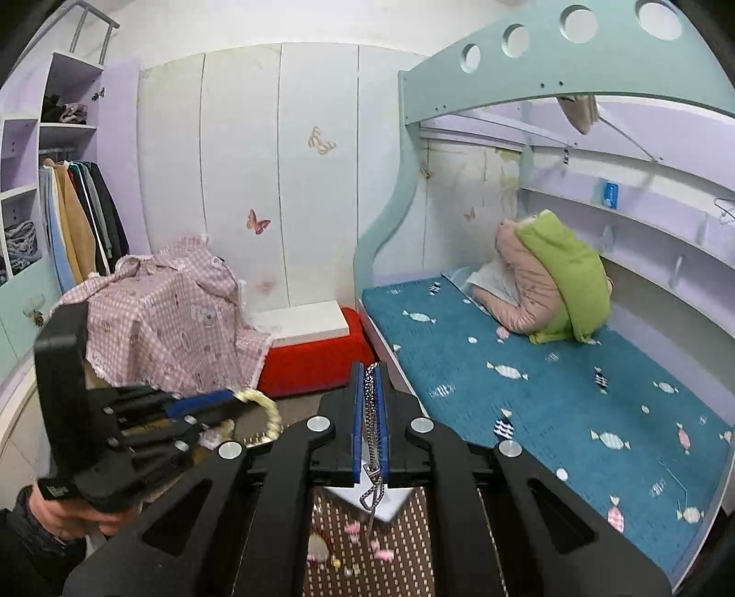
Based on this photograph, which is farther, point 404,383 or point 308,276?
point 308,276

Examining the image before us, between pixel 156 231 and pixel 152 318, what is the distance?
77.7 cm

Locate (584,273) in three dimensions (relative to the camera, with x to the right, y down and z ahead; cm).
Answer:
(94.3, -11.0, 96.3)

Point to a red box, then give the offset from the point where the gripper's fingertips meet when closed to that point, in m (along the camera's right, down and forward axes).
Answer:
[317,354], offset (-0.234, 0.225, 1.187)

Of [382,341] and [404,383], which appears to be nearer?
[404,383]

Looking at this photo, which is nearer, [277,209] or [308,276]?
[277,209]

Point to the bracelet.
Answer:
(271,412)

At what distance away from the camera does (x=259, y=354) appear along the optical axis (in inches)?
48.12

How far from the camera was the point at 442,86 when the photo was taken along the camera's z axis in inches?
33.69

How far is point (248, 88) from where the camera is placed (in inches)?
39.41

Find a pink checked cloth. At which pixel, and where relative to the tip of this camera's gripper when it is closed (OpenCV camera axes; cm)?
[170, 312], offset (-65.8, 1.0, 65.6)

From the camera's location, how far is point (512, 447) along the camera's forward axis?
6.2 centimetres

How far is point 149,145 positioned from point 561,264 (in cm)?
203.5

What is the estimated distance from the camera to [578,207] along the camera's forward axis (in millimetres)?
1202

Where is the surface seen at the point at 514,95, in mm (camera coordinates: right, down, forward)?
(408, -565, 553)

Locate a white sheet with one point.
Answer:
[391, 501]

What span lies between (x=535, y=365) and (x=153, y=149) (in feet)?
6.630

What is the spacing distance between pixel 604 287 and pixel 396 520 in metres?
1.275

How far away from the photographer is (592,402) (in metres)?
0.738

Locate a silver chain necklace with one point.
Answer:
(373, 432)

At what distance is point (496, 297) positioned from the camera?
128.4 centimetres

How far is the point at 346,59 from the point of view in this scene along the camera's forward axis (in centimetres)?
105.3
